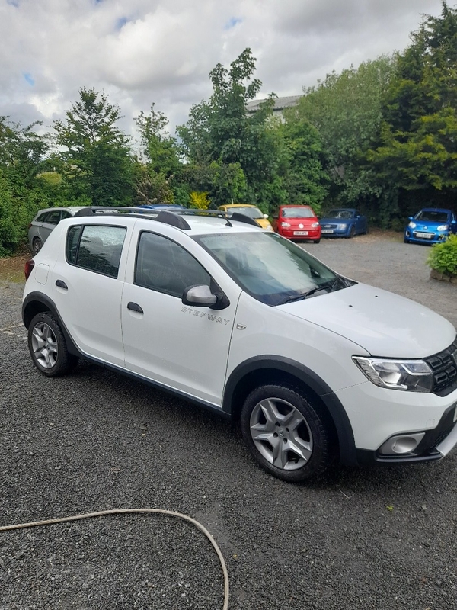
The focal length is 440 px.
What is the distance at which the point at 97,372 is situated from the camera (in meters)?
4.68

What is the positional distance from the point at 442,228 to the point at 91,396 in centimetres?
1716

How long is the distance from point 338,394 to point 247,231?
5.96ft

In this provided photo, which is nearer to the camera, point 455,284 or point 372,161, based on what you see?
point 455,284

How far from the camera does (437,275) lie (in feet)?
33.0

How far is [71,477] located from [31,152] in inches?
539

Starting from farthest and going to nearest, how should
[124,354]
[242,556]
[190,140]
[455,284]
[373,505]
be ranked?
[190,140] → [455,284] → [124,354] → [373,505] → [242,556]

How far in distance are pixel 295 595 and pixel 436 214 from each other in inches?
759

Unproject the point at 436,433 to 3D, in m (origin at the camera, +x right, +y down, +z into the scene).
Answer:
(1.26, 0.77, 2.64)

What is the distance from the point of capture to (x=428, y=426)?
8.49 feet

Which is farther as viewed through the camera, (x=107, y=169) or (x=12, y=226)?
(x=107, y=169)

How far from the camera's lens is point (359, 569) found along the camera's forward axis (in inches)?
90.7

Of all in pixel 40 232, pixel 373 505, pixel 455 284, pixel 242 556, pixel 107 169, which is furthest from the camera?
pixel 107 169

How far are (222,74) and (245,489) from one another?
67.9ft

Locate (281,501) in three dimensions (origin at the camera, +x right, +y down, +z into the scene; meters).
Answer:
(0.34, 1.24, 2.78)

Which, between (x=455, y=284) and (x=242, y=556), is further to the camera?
(x=455, y=284)

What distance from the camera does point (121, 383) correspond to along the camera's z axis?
14.6ft

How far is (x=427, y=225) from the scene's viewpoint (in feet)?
59.1

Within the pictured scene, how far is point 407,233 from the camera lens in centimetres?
1855

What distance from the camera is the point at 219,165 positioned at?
19.6 meters

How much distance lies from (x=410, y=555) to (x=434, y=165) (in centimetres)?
2196

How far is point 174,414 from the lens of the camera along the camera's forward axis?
3844mm

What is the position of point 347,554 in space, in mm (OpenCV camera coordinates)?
(650, 1360, 2393)
